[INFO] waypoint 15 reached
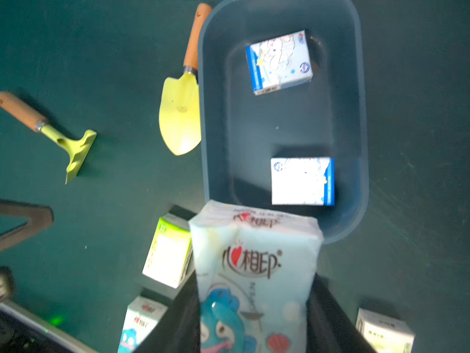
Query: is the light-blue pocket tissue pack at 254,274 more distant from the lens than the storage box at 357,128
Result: No
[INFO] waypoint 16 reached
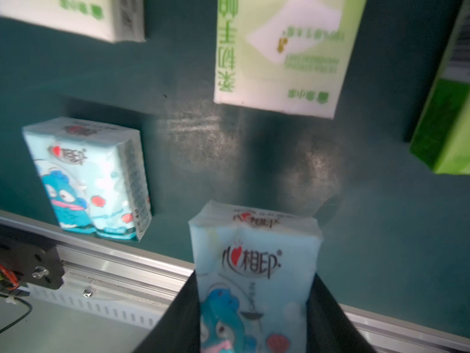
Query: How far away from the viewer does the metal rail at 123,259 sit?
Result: That's 19.8 cm.
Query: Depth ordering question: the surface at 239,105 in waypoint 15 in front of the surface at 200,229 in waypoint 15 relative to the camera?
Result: No
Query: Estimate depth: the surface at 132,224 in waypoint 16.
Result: Roughly 13.6 cm.
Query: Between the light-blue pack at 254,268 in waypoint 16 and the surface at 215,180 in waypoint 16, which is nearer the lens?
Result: The light-blue pack at 254,268 in waypoint 16, by the look of it.
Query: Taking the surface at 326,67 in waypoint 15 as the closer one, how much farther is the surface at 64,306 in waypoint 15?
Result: My estimate is 8.8 cm.
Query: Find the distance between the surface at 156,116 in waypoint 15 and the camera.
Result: The camera is 29.7 cm from the surface at 156,116 in waypoint 15.
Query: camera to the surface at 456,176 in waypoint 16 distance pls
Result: Close to 11.1 cm.
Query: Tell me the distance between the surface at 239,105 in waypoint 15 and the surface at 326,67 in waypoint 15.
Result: Just about 12.0 cm.
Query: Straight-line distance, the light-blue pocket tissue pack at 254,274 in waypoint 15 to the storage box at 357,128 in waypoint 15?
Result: Estimated: 18.2 cm.
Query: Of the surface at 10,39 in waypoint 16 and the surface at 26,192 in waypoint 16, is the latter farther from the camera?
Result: Yes
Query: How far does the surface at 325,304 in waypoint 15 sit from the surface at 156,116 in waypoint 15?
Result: roughly 29.9 cm
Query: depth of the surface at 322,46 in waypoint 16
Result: Approximately 7.1 cm.
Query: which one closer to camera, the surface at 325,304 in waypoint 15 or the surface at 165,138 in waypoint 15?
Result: That would be the surface at 325,304 in waypoint 15.
